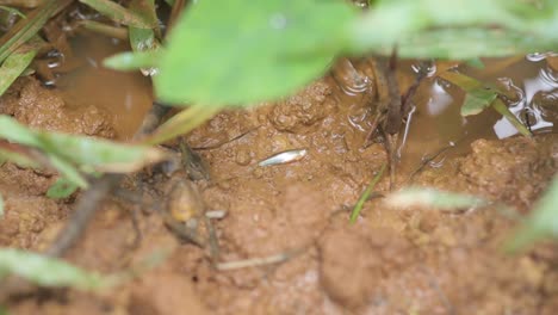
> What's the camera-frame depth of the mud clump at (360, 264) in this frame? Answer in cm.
45.8 cm
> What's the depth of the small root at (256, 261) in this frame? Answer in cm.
47.2 cm
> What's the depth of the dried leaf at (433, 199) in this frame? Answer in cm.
42.6 cm
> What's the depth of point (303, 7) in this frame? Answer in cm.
41.5 cm
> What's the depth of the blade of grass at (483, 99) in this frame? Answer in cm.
54.3 cm
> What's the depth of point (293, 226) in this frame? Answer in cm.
48.0 cm
